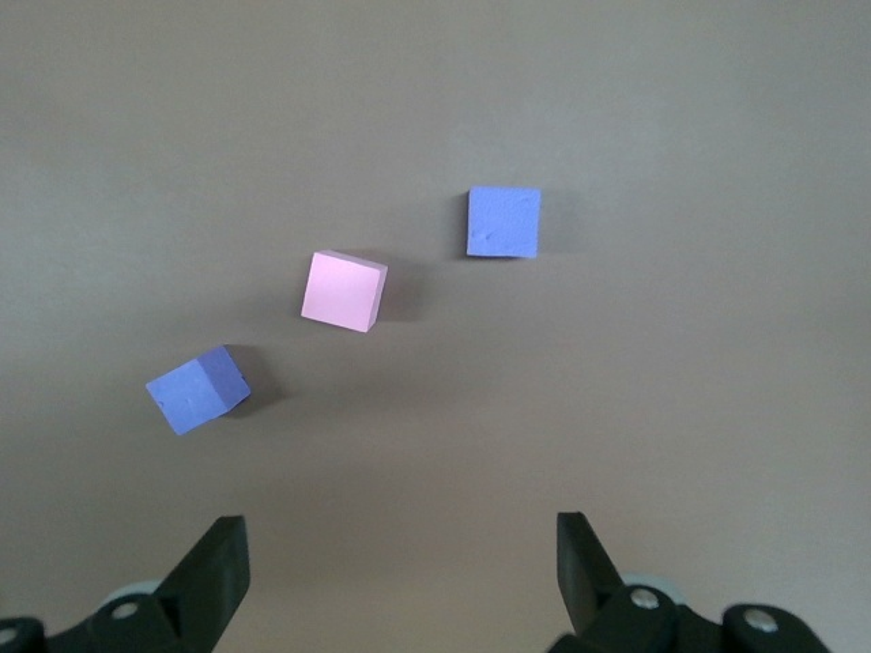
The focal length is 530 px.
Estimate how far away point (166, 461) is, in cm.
57.4
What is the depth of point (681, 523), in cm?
56.7
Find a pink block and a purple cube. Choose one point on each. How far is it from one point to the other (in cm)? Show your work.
Pink block: at (346, 285), depth ≈ 47.0 cm
Purple cube: at (204, 388), depth ≈ 49.2 cm
Gap across the image ≈ 16.7 cm
Depth gap = 49.2 - 47.0 = 2.2 cm
Straight-line distance = √(gap across the image² + depth gap²) = √(16.7² + 2.2²) = 16.8 cm
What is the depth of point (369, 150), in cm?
50.7
